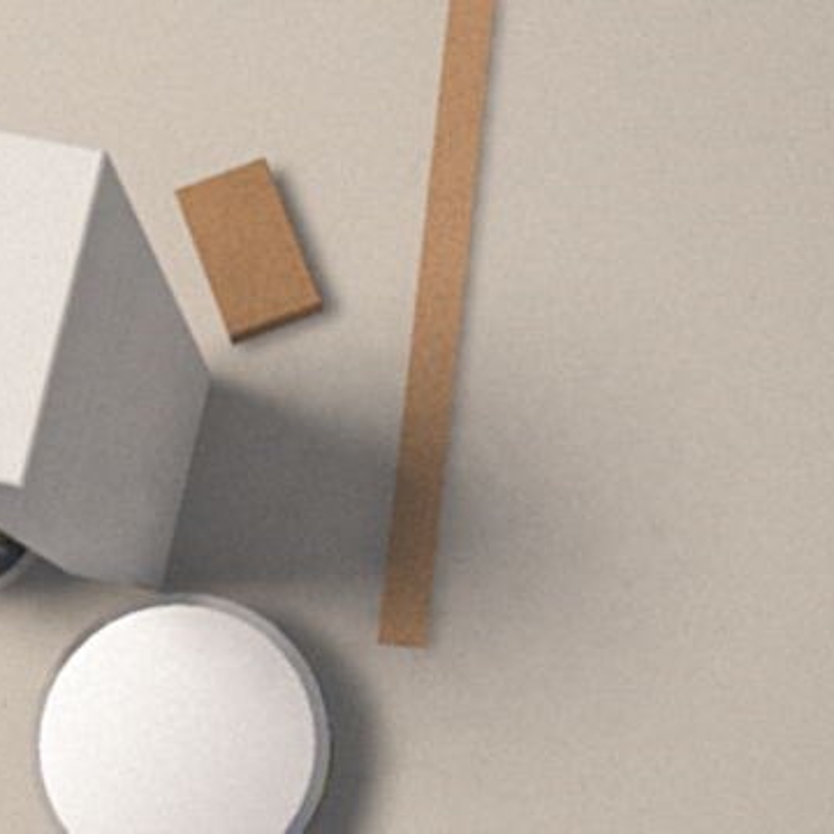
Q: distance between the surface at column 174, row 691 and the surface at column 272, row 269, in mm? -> 133 mm
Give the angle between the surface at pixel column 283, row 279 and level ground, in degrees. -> 0°
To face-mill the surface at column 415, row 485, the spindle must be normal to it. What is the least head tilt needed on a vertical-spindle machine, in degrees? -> 0°
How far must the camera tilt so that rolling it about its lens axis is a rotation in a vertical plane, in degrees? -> 79°
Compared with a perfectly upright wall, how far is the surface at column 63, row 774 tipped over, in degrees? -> 90°
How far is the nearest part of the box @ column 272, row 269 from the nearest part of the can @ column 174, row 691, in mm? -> 80 mm
